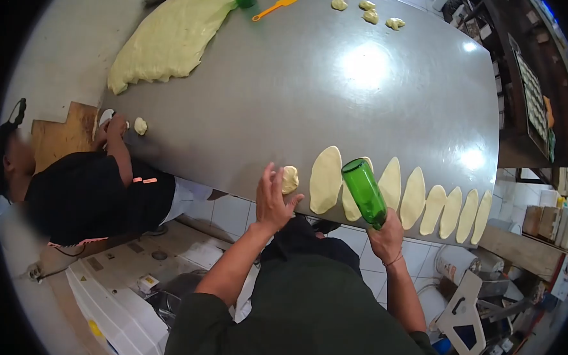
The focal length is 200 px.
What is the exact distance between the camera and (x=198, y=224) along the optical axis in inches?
59.93

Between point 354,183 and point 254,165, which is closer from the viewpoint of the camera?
point 354,183

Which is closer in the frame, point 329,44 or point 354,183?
point 354,183

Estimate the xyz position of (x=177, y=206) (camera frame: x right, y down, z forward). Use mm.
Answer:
(-462, 123, 754)

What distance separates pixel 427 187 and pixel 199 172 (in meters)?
0.717

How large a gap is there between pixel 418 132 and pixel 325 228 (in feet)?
3.017

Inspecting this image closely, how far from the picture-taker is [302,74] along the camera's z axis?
528 mm

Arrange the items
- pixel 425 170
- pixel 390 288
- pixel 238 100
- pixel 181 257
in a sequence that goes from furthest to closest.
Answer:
pixel 181 257 → pixel 238 100 → pixel 425 170 → pixel 390 288

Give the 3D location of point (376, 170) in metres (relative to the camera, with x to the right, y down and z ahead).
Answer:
(0.251, -0.020, 0.498)

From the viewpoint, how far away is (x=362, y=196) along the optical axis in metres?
0.388

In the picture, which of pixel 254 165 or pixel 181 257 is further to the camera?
pixel 181 257

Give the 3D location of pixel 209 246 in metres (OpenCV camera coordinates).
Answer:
(-0.559, 0.509, 1.331)

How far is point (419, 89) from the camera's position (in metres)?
0.465

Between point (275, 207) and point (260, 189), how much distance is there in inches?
2.40

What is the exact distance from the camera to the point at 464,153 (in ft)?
1.437

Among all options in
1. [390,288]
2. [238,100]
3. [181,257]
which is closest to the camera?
[390,288]

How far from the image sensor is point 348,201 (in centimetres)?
51.3

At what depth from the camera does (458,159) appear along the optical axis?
17.42 inches

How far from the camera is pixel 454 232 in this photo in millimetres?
449

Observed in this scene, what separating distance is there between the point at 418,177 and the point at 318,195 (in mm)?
300

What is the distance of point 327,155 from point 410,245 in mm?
1330

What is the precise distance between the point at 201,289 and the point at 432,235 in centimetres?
65.3

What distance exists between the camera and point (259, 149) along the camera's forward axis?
0.568 m
